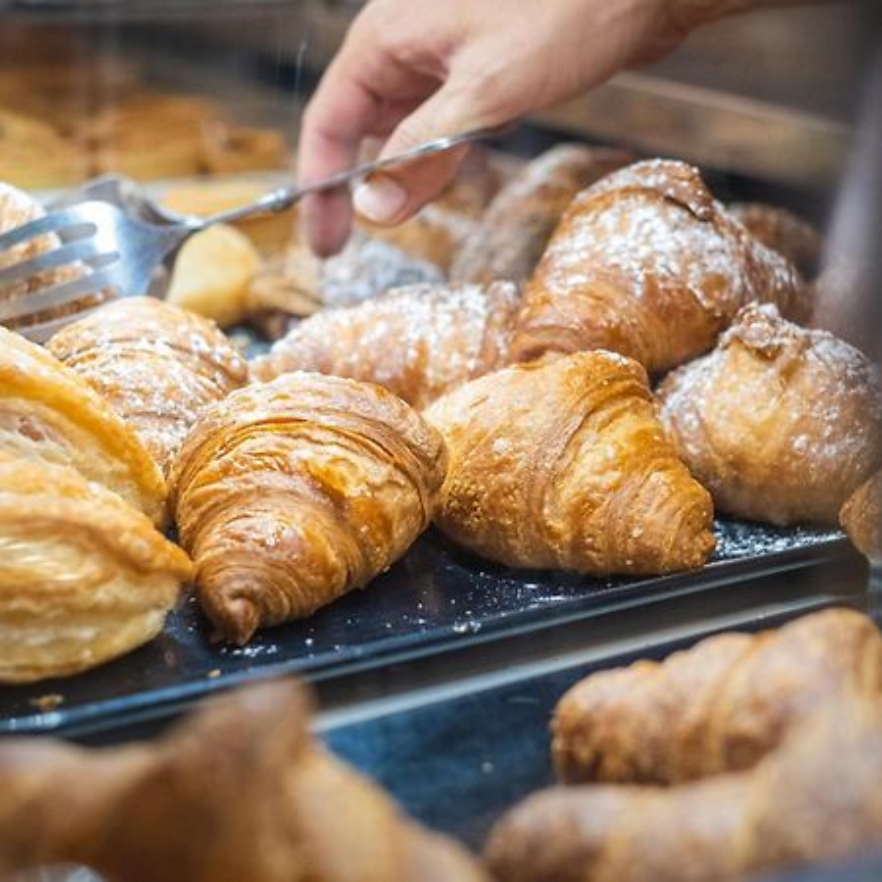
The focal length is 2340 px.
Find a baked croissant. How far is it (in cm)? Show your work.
Location: (647, 271)
Edge pixels: (526, 294), (773, 251)
Span in the image = √((773 - 526)² + (294 - 251)²) = 251 px
Real span ≈ 10.5 cm
Depth = focal length × real span / span in the image = 2340 × 10.5 / 251 = 97.9 cm
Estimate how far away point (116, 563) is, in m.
0.779
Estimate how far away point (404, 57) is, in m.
1.154
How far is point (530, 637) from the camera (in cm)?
82.6
